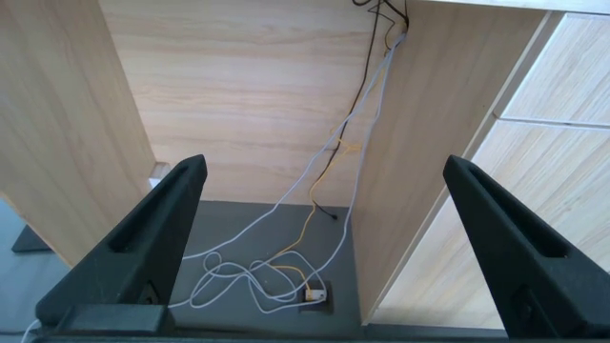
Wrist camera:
Input: Which lies at the greater depth: pixel (x=241, y=181) or pixel (x=53, y=96)?
Output: pixel (x=241, y=181)
Input: Which lies at the greater depth: pixel (x=32, y=260) or pixel (x=451, y=295)?
Output: pixel (x=32, y=260)
Input: Which lies at the greater depth: pixel (x=251, y=147) or pixel (x=18, y=107)?
Output: pixel (x=251, y=147)
Input: Let me know the depth of pixel (x=274, y=306). (Unit: inches) Digits only.
Output: 38.1
